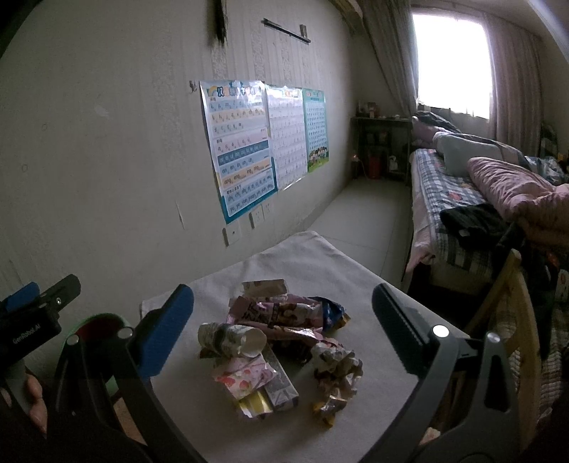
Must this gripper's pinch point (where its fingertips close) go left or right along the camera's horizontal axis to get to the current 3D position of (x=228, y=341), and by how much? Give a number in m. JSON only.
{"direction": "left", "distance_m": 0.071}

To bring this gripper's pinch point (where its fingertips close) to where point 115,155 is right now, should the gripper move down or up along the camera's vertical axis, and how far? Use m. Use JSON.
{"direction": "up", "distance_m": 0.228}

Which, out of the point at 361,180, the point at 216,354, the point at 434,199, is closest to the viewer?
the point at 216,354

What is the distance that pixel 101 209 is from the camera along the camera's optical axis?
17.66 inches

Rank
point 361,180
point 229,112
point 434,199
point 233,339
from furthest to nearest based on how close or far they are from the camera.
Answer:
point 361,180
point 229,112
point 434,199
point 233,339

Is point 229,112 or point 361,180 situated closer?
point 229,112

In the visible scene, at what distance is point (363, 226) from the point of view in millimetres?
1501

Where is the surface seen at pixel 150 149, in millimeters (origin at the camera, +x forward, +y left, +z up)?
(547, 401, 228)

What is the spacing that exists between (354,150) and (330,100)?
2.741 ft

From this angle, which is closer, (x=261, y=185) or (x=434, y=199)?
(x=434, y=199)

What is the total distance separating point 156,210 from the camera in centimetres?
60.9

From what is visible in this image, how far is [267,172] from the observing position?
3.490ft

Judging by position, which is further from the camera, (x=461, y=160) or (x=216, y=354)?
(x=461, y=160)

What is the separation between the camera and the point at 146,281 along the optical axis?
0.603 meters

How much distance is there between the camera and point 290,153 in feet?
3.961

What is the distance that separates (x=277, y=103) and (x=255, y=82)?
0.199 m

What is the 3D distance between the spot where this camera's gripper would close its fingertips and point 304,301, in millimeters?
243

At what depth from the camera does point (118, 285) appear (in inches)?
20.17

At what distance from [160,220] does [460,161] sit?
61.21 inches

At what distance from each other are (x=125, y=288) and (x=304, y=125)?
50.56 inches

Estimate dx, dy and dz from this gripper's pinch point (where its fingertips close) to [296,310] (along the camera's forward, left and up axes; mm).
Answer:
(185, -20, -93)

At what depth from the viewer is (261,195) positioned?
1.060 m

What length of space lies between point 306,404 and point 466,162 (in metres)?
1.425

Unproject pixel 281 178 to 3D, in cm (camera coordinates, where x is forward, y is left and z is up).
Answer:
(117.6, 1.1, 25.1)

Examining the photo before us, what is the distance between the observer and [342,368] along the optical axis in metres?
0.262

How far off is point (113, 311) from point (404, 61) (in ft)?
10.002

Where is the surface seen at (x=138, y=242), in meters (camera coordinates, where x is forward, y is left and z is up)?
(0.567, 0.446, -0.055)
